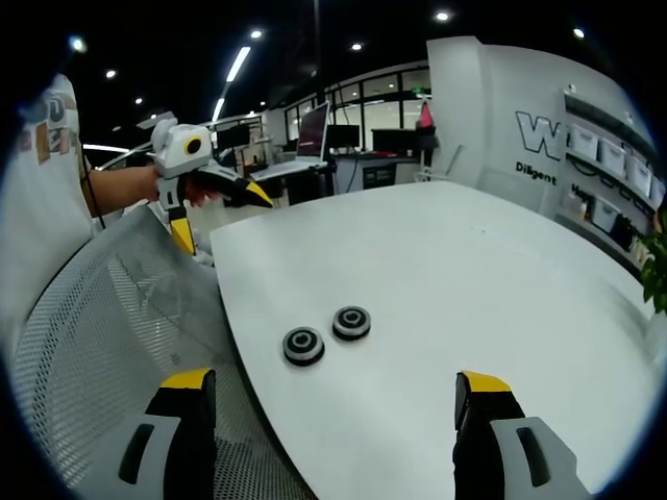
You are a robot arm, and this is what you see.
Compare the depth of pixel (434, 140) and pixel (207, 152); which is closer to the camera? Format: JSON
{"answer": "pixel (207, 152)"}
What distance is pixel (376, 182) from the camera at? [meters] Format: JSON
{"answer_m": 2.15}
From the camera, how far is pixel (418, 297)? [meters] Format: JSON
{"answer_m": 0.29}
